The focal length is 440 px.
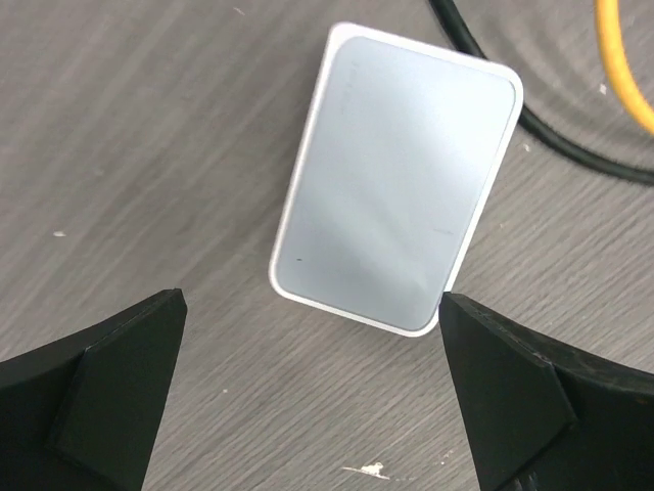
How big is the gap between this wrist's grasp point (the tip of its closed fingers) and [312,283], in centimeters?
2.3

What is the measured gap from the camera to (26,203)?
0.199 meters

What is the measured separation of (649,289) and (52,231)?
266mm

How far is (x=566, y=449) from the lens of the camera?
0.076 meters

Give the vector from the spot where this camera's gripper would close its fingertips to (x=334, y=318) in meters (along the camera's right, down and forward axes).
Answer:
(0.009, 0.015, 0.052)

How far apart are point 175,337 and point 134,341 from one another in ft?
0.104

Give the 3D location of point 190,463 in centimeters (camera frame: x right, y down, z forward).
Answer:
(-7.1, 11.3, 22.5)

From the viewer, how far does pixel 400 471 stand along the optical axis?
8.54 inches

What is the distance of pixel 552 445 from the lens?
8.0cm

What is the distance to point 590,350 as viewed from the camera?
0.196 m

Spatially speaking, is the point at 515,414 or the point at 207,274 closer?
the point at 515,414

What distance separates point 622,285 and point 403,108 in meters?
0.124

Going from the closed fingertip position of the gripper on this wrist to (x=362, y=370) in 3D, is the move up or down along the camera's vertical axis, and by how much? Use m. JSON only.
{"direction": "down", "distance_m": 0.040}

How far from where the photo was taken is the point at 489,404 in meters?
0.109

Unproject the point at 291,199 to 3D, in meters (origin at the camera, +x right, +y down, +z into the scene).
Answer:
(-0.013, -0.017, 0.165)

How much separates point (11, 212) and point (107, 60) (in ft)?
0.278

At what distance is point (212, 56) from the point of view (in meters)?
0.179

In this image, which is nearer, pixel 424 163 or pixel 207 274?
pixel 424 163

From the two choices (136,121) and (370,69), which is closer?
(370,69)

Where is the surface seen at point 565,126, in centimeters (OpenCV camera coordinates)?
(9.5, -4.7, 17.6)

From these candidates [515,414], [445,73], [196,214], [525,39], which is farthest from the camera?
[196,214]

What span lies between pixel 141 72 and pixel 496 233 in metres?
0.164

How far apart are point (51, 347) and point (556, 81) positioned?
19.0 centimetres

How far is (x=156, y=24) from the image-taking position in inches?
7.01

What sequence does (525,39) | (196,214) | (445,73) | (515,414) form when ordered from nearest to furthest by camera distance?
1. (515,414)
2. (445,73)
3. (525,39)
4. (196,214)

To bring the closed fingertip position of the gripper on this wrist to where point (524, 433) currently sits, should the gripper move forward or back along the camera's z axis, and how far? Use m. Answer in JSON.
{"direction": "back", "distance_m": 0.059}

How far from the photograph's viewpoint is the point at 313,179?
0.161 m
